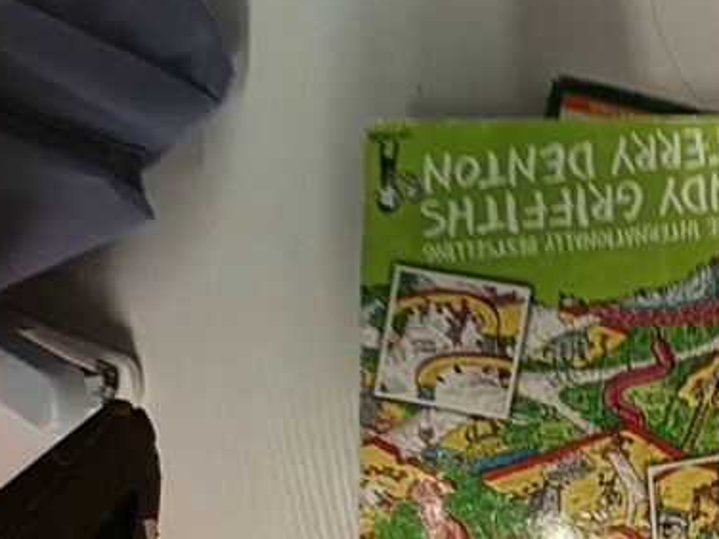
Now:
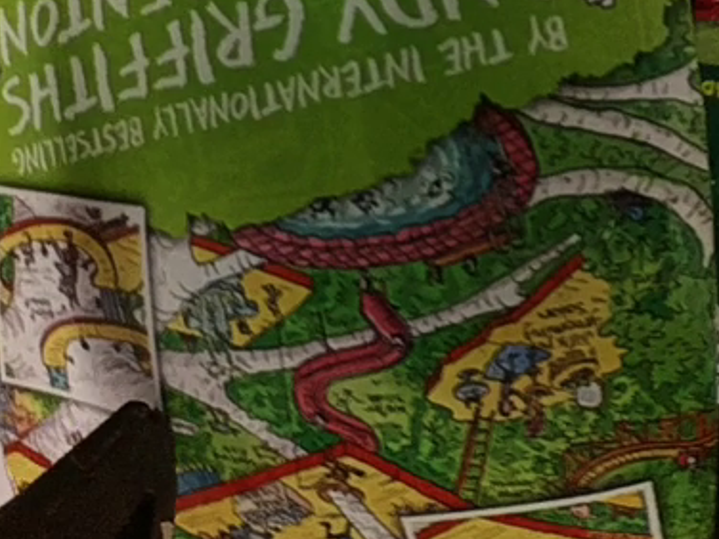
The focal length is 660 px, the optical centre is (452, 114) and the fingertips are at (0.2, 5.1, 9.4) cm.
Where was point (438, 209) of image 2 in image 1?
[697, 297]
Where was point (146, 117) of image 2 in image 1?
[540, 238]
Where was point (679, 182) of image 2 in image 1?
out of view
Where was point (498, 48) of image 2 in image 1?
out of view
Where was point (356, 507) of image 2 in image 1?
[623, 462]
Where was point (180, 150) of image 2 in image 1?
[562, 259]
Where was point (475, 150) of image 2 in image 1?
[718, 270]
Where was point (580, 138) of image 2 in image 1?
out of view
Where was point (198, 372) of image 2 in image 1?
[544, 384]
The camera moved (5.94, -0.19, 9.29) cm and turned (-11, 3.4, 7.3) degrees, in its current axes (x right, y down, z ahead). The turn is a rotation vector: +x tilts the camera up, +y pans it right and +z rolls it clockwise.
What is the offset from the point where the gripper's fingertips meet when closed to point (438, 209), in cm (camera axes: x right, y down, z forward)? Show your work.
In image 1: (697, 297)
Lens distortion: too large to triangulate
Depth by eye ≈ 8.6 cm
Right of the camera = (x − centre x) × depth ÷ focal length = (438 − 452) × 8.6 ÷ 660 = -0.2 cm
Down from the camera = (y − centre y) × depth ÷ focal length = (209 − 114) × 8.6 ÷ 660 = 1.2 cm
From the fingertips = (right, down, depth) − fingertips = (-0.2, 1.2, 8.6) − (0.2, 5.1, 9.4) = (-0.4, -3.9, -0.8) cm
Between the fingers? no
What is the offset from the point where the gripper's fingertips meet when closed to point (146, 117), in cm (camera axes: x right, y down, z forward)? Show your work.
In image 1: (540, 238)
Lens distortion: large, but it has little effect on this depth
Without the rotation = (540, 238) rotated by (11, -3.4, -7.3) degrees = (506, 100)
Disparity in x = 506 − 146 = 360 px
Pixels from centre = 506 − 452 = 54 px
Depth = (focal length × move right − pixels from centre × move ahead) ÷ disparity = (660 × 5.94 − 54 × 9.29) ÷ 360 = (3920.4 − 501.66) ÷ 360 = 3418.74 ÷ 360 = 9.5 cm
Right of the camera ≈ -4.8 cm
Down from the camera ≈ 0.1 cm
From the fingertips = (right, down, depth) − fingertips = (-4.8, 0.1, 9.5) − (0.2, 5.1, 9.4) = (-5.0, -5.0, 0.1) cm
Between the fingers? no
